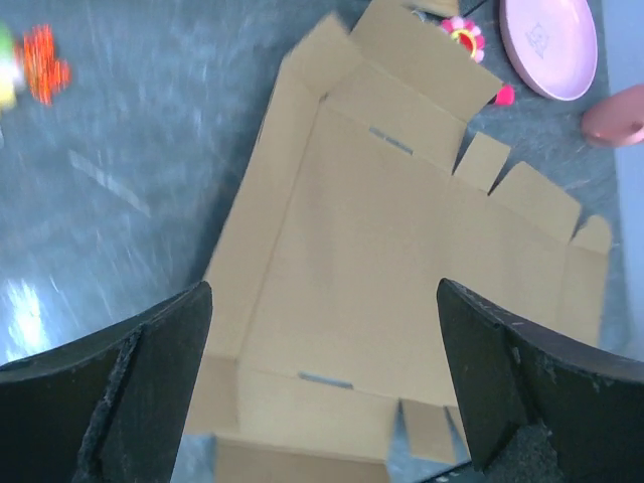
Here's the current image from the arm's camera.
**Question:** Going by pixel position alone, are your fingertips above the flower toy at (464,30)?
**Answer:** no

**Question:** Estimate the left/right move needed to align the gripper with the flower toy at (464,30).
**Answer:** right 16.3 centimetres

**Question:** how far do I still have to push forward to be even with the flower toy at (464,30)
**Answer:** 40.4 centimetres

